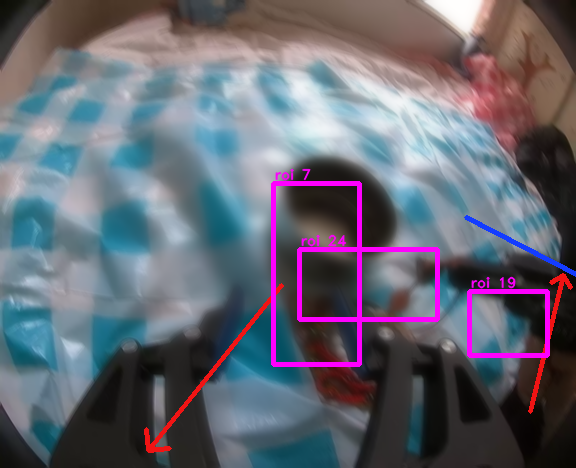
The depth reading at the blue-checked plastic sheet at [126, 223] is 156 mm.
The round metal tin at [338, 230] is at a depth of 201 mm.
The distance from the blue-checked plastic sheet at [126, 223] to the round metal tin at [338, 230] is 192 mm.
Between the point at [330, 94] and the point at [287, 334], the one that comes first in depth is the point at [287, 334].
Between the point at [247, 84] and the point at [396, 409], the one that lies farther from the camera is the point at [247, 84].
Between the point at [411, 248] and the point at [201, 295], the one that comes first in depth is the point at [201, 295].
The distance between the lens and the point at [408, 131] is 334 mm.
